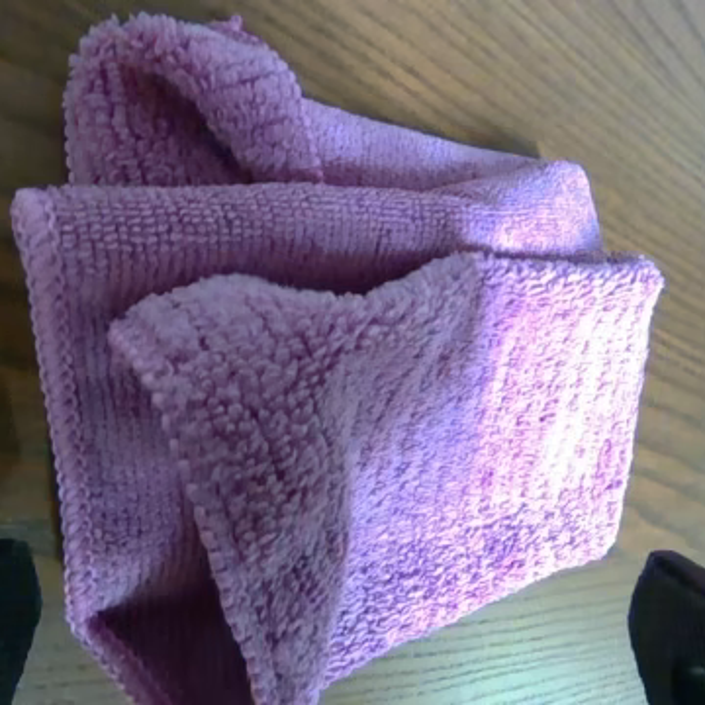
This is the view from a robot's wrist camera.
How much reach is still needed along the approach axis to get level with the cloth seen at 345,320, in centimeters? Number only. 1.6
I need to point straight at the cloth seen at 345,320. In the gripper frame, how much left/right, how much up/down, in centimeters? right by 0.3 / up by 3.5
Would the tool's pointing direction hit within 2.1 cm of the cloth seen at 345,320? No
